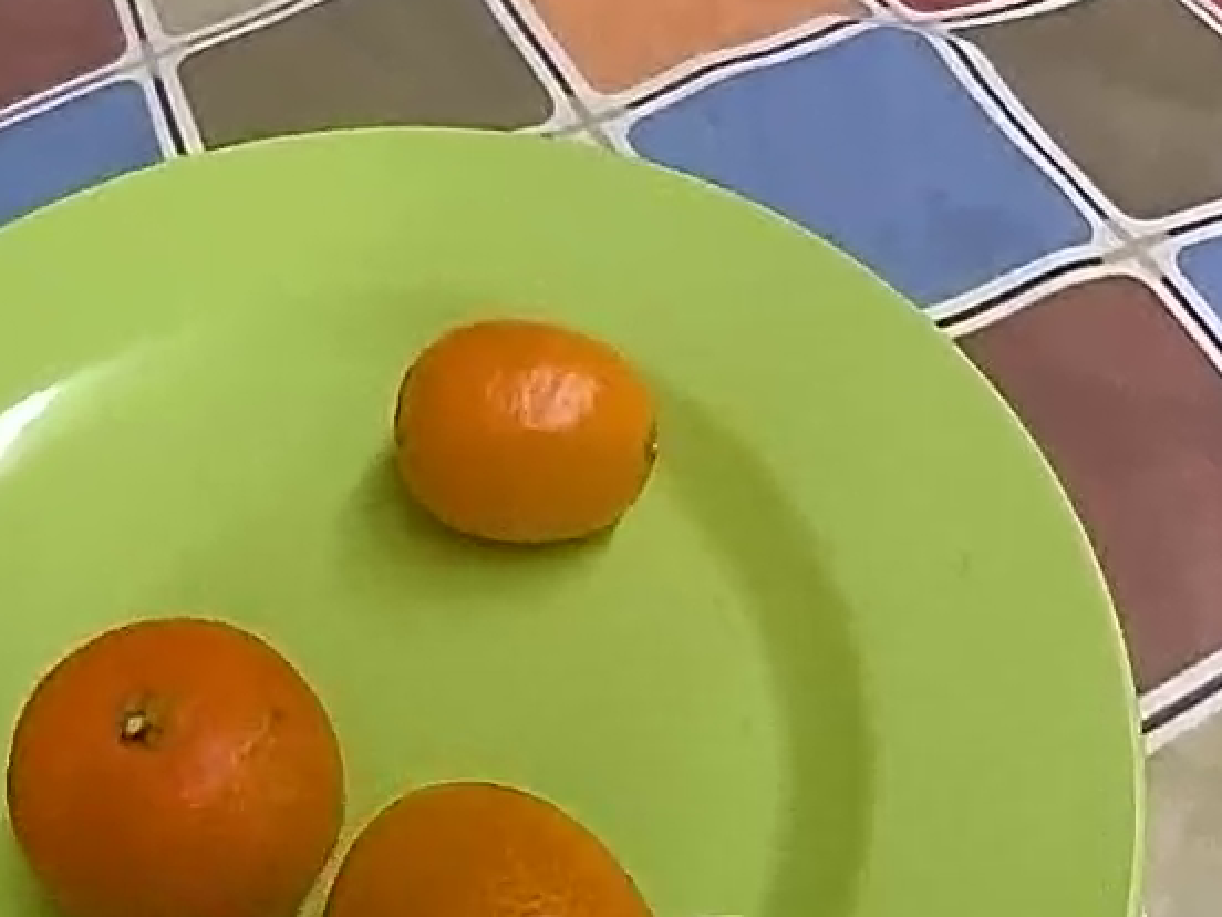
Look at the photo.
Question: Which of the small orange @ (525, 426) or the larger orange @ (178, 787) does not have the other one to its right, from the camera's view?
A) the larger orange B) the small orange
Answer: B

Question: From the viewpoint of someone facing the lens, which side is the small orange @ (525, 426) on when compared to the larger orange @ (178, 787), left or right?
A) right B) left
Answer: B

